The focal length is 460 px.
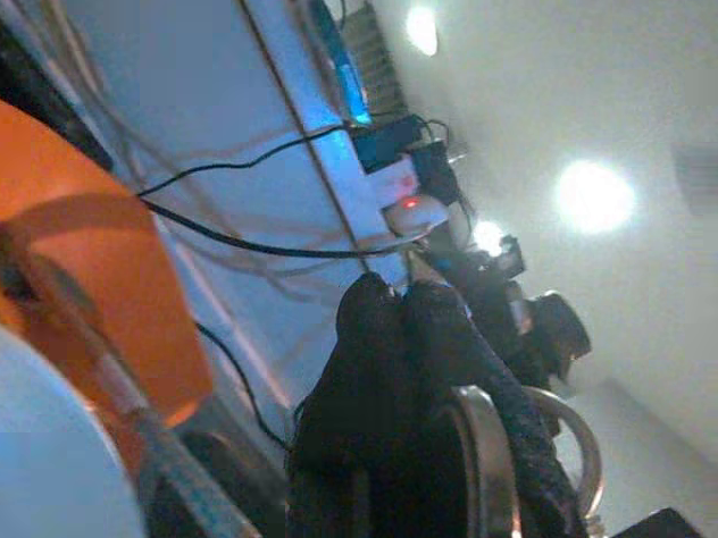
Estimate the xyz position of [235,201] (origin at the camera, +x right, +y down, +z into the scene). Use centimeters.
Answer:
(-11.6, -6.3, 43.4)

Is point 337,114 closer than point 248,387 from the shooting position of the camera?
Yes

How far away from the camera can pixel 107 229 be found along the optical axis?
0.313 metres

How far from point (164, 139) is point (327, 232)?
0.560 ft

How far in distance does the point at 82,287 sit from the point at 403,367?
294 millimetres

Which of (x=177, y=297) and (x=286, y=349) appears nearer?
(x=177, y=297)

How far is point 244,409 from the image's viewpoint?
52.0 cm

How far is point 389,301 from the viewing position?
3.39 inches

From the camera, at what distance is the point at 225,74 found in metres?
0.387

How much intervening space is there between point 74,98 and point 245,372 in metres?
0.318

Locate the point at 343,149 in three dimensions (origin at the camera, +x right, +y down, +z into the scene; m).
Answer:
(-0.014, -0.111, 0.431)

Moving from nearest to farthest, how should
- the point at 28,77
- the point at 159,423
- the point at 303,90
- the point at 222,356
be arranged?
1. the point at 159,423
2. the point at 28,77
3. the point at 303,90
4. the point at 222,356

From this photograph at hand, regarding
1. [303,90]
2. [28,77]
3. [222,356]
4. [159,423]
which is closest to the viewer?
[159,423]

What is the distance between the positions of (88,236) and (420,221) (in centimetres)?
31.2

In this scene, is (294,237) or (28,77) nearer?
(28,77)

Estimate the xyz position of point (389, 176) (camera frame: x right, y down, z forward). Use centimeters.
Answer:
(3.3, -10.3, 51.6)

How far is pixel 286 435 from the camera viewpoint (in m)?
0.575

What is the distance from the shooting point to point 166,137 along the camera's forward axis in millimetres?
399

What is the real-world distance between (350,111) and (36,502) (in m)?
0.337

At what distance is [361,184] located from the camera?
1.481 feet

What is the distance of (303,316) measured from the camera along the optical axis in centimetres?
51.9

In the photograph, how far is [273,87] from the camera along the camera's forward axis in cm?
40.0

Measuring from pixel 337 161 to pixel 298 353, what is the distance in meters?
0.232
